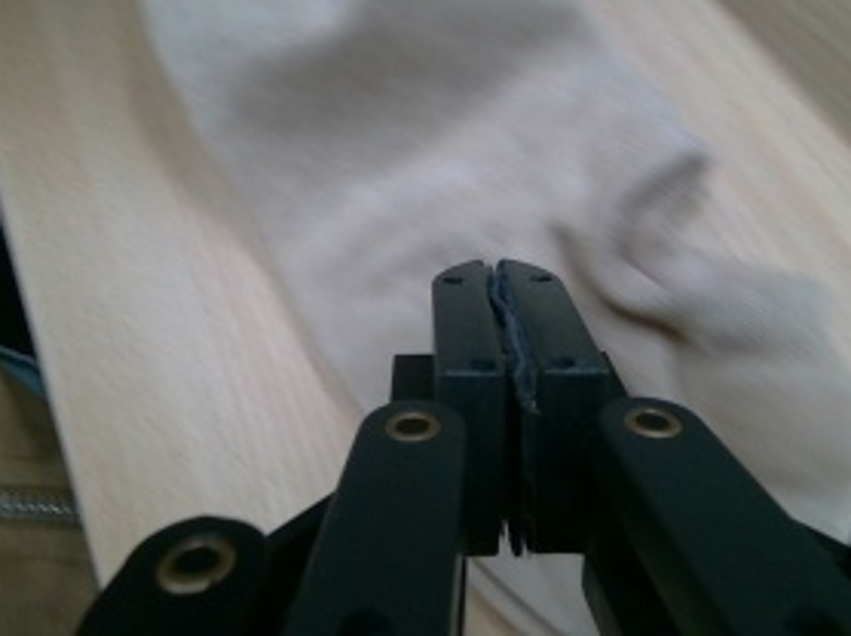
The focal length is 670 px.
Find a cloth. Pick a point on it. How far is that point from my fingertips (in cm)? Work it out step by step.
Where the fingertips would meet: at (486, 307), depth ≈ 11.2 cm
Cloth: at (433, 126), depth ≈ 15.4 cm
Forward = object depth − fingertip depth = 15.4 − 11.2 = 4.2 cm
Right of the fingertips ≈ -0.9 cm
Down from the fingertips ≈ -3.9 cm
Distance = √(forward² + right² + down²) = √(4.2² + (-0.9)² + (-3.9)²) = 5.8 cm
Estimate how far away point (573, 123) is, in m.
0.152
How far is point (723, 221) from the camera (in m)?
0.140
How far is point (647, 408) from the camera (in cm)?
6.6
